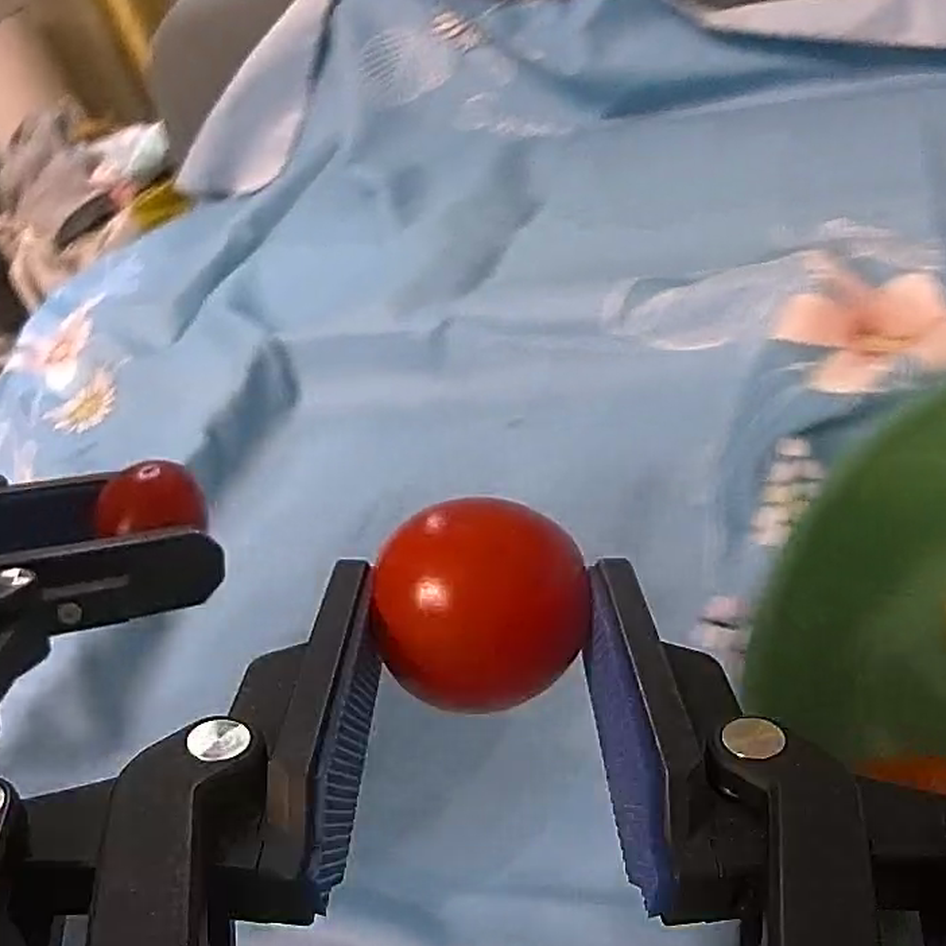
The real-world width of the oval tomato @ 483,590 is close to 3.1 cm.
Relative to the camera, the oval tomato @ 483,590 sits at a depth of 11.0 cm.
